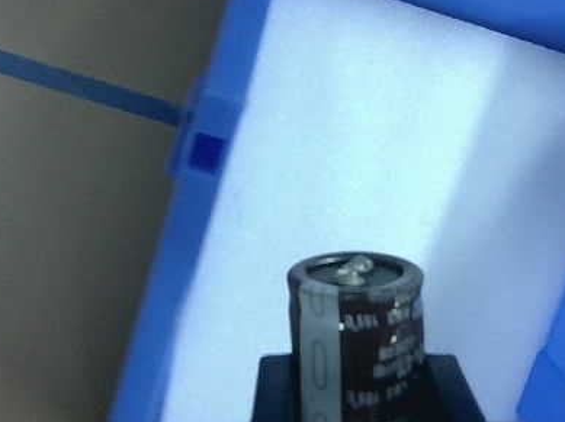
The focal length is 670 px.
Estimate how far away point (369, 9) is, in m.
0.309
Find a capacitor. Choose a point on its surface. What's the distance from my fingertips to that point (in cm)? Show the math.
Where the fingertips would meet: pixel (357, 394), depth ≈ 16.0 cm
Capacitor: pixel (356, 309), depth ≈ 14.0 cm
Forward = object depth − fingertip depth = 14.0 − 16.0 = -2.0 cm
Right of the fingertips ≈ -0.2 cm
Down from the fingertips ≈ -2.5 cm
Distance = √(forward² + right² + down²) = √((-2.0)² + (-0.2)² + (-2.5)²) = 3.2 cm
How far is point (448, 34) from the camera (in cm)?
32.0
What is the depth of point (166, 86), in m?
0.314
